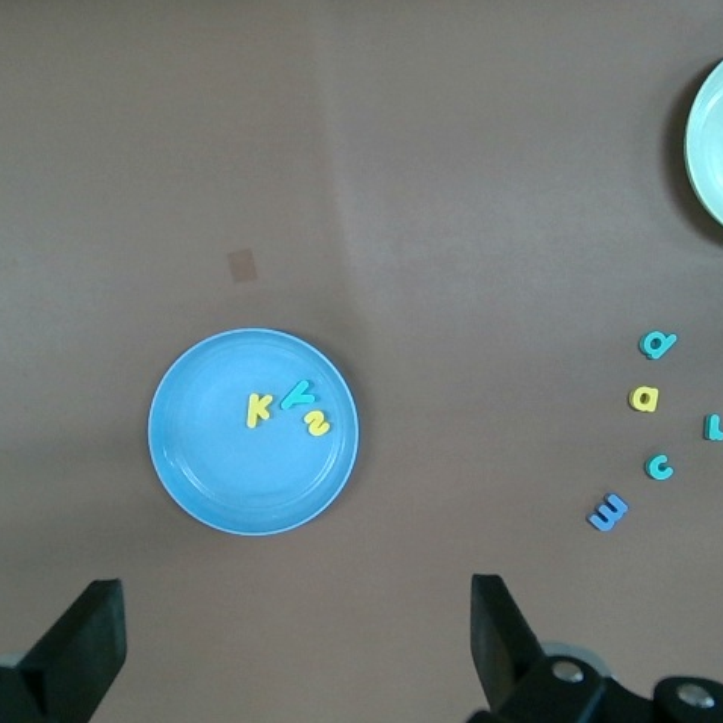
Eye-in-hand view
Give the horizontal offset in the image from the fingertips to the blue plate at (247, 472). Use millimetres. 79 mm to the left
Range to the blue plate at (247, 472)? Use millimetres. 573 mm
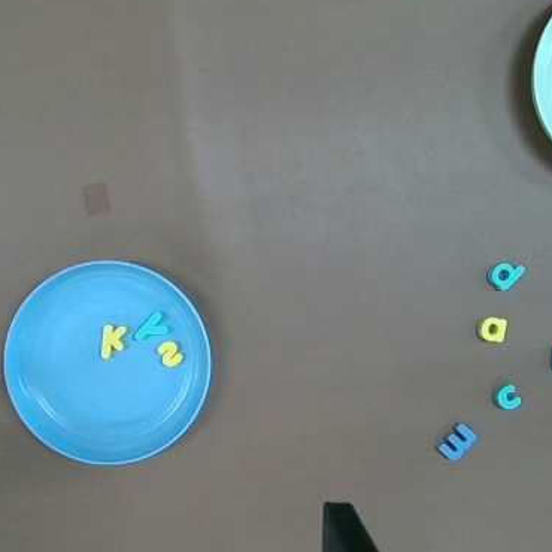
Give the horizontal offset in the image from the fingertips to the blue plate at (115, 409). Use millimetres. 66 mm to the left
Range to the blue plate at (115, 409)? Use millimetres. 575 mm
